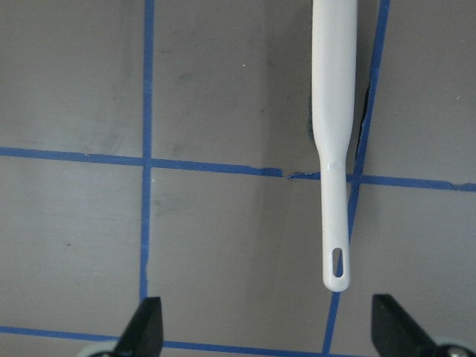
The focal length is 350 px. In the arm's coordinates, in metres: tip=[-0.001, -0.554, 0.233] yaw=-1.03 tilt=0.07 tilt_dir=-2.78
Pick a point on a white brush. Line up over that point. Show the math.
White brush: at (335, 16)
Spot straight below the gripper: (254, 193)
Error right in the image ≈ 0.071 m
Error up in the image ≈ 0.169 m
Image right, in the arm's axes = (cos(yaw), sin(yaw)) = (cos(-1.03), sin(-1.03)) = (0.515, -0.857)
Image up, in the arm's axes = (-sin(yaw), cos(yaw)) = (0.857, 0.515)
Move = error right * image right + error up * image up = 0.071 * (0.515, -0.857) + 0.169 * (0.857, 0.515) = (0.181, 0.026) m
New position = tip + move = (-0.001, -0.554) + (0.181, 0.026) = (0.180, -0.528) m
Length of the move = sqrt(0.181^2 + 0.026^2) = 0.183 m
Lined up to begin with (within 0.02 m)? 0.183 >= 0.02, so no
